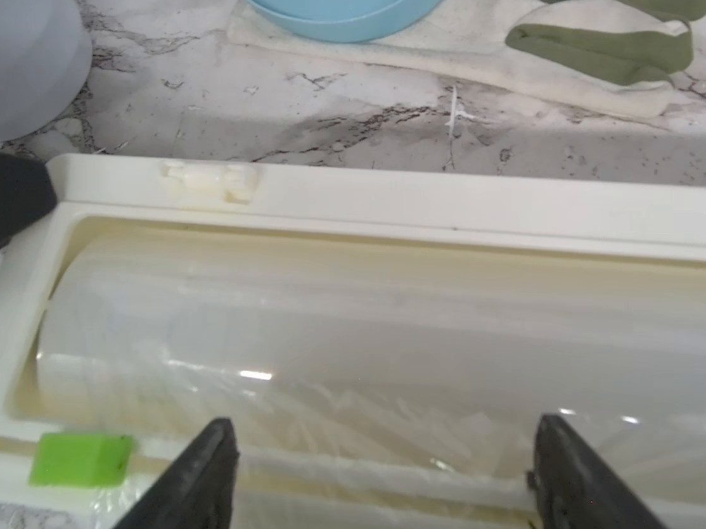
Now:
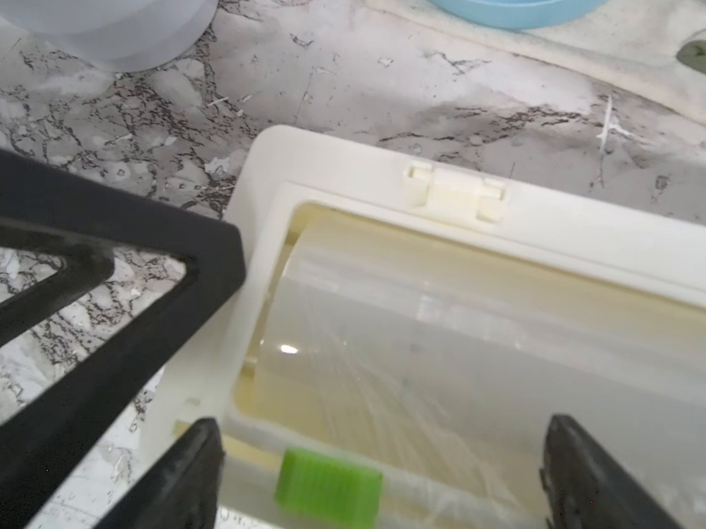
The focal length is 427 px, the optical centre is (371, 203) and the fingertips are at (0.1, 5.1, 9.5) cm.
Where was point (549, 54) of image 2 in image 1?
[392, 58]
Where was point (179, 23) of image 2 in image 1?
[47, 86]
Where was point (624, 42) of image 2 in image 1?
[460, 37]
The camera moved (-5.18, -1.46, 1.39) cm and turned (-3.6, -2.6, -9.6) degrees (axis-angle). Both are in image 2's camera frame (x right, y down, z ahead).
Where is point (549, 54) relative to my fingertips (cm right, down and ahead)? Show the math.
Match in image 1: (392, 58)
Lens distortion: small
With the camera's turn undone = (392, 58) rotated by (3.6, 2.6, 9.6) degrees = (439, 34)
Parallax in x = 439 - 549 = -110 px
Pixels from centre = 439 - 371 = 68 px
Depth = (focal length * move right - pixels from centre * move ahead) / parallax = (427 * (-5.18) - 68 * 1.39) / (-110) = (-2211.86 - 94.52) / (-110) = -2306.38 / (-110) = 21.0 cm
Right of the camera ~ 8.7 cm
Down from the camera ~ -6.8 cm
From the fingertips = (right, down, depth) - fingertips = (8.7, -6.8, 21.0) - (0.1, 5.1, 9.5) = (8.6, -11.9, 11.5) cm
Between the fingers? no
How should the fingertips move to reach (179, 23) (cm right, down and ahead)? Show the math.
Match in image 1: (47, 86)
Lens distortion: small
With the camera's turn undone = (47, 86) rotated by (3.6, 2.6, 9.6) degrees = (95, 10)
Parallax in x = 95 - 179 = -84 px
Pixels from centre = 95 - 371 = -276 px
Depth = (focal length * move right - pixels from centre * move ahead) / parallax = (427 * (-5.18) - (-276) * 1.39) / (-84) = (-2211.86 - (-383.64)) / (-84) = -1828.22 / (-84) = 21.8 cm
Right of the camera ~ -9.8 cm
Down from the camera ~ -8.6 cm
From the fingertips = (right, down, depth) - fingertips = (-9.8, -8.6, 21.8) - (0.1, 5.1, 9.5) = (-9.9, -13.7, 12.3) cm
Between the fingers? no
